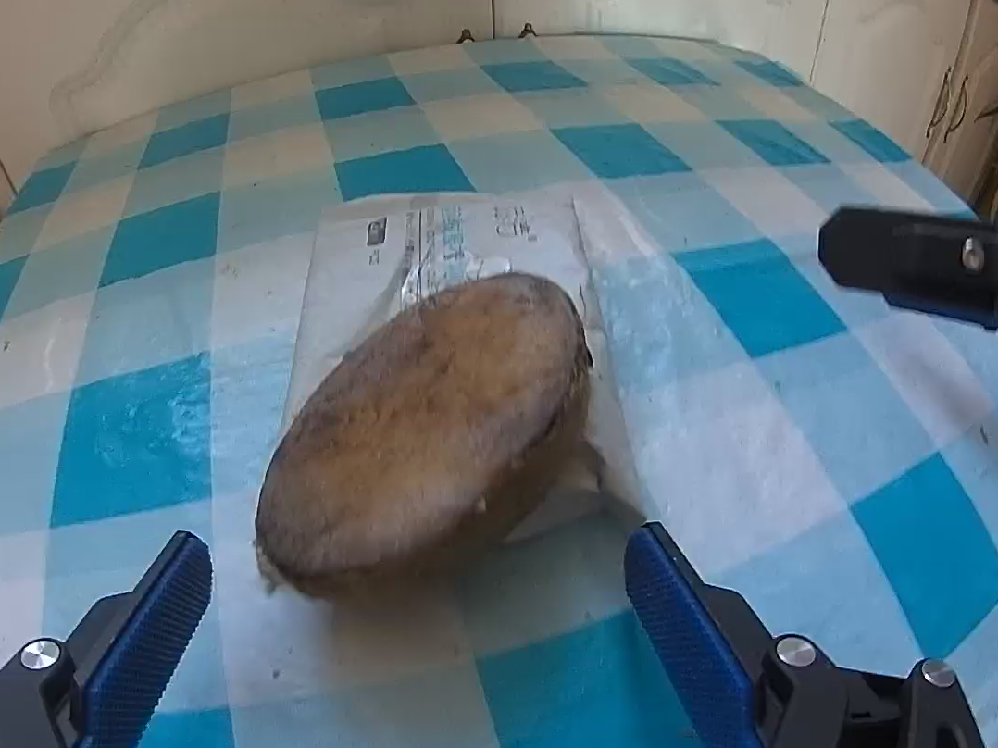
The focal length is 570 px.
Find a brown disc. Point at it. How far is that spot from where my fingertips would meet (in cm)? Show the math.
Where the fingertips would meet: pixel (415, 528), depth ≈ 13.1 cm
Brown disc: pixel (442, 430), depth ≈ 11.1 cm
Ahead = object depth - fingertip depth = 11.1 - 13.1 = -2.0 cm
Right of the fingertips ≈ 0.5 cm
Down from the fingertips ≈ -2.5 cm
Straight-line distance = √(ahead² + right² + down²) = √((-2.0)² + 0.5² + (-2.5)²) = 3.2 cm
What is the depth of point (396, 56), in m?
0.36
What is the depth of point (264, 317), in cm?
18.9
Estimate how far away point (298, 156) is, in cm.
26.6
